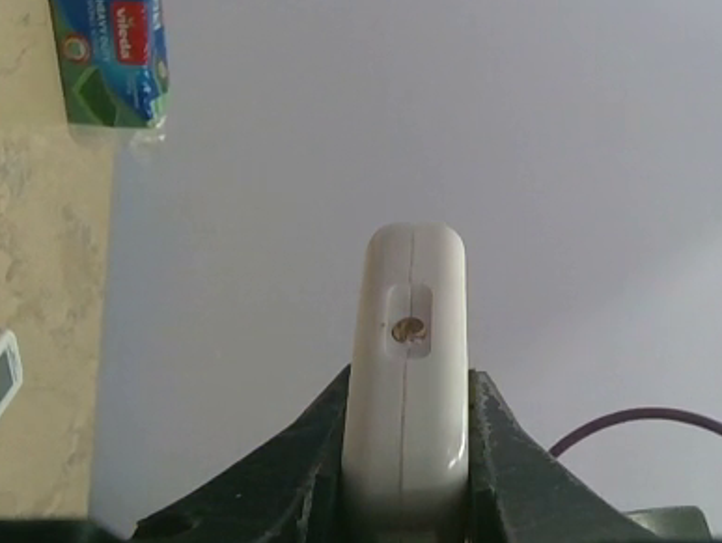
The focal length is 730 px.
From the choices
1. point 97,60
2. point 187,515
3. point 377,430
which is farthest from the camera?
point 97,60

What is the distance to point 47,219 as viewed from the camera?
24.91 inches

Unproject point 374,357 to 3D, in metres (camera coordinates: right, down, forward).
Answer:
(0.002, 0.012, 0.107)

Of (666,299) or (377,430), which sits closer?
(377,430)

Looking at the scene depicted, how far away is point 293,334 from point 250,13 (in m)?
0.373

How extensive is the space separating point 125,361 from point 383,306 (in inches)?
29.48

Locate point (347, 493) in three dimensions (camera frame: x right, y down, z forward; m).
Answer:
(-0.002, 0.030, 0.099)

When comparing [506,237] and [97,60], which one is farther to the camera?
[506,237]

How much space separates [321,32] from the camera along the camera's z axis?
2.808ft

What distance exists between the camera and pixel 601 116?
2.787ft

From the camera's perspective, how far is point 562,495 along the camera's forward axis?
8.0cm

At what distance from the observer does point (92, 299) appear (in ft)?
2.450

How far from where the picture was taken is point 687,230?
834 mm

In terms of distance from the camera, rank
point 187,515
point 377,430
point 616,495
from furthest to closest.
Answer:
point 616,495, point 377,430, point 187,515

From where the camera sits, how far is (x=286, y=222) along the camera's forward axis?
0.831 m

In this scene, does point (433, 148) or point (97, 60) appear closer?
point (97, 60)

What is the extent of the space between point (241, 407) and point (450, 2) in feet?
1.732

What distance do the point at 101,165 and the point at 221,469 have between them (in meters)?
0.337

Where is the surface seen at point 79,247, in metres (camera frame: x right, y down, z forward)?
(-0.257, -0.023, 0.706)

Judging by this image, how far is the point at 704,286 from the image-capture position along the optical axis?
0.826m

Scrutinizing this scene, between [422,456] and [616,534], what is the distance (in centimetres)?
3.3

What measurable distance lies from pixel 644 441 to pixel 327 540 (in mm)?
803

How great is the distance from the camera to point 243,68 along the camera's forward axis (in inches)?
33.45
